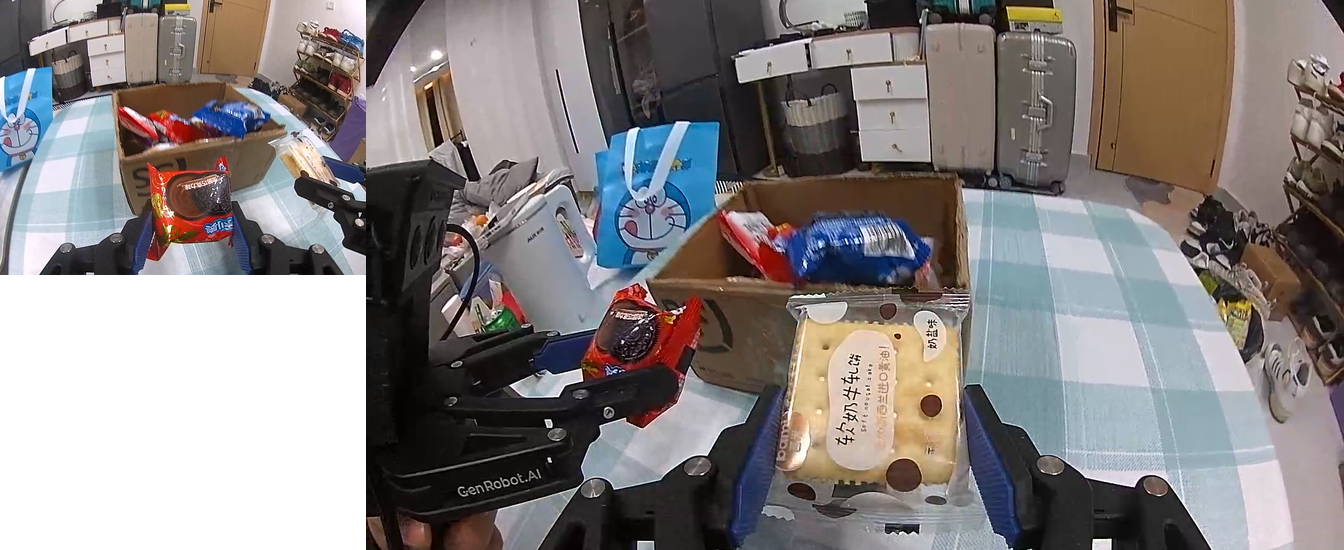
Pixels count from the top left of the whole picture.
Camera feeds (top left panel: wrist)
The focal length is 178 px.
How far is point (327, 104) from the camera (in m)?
1.559
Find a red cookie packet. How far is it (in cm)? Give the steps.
Position in the image: (190, 203)
Edges: (152, 212), (231, 212)
Apparent span = 231 - 152 = 79 px
Physical span ≈ 5.0 cm
Depth = focal length × physical span / apparent span = 178 × 5.0 / 79 = 11.3 cm
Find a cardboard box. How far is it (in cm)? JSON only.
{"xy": [197, 162], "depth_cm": 22.0}
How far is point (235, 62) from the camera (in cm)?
261.7
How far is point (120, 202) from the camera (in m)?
0.283
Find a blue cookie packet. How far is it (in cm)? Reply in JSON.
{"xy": [229, 116], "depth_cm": 22.8}
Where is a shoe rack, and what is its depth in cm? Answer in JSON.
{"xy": [330, 73], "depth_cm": 141.6}
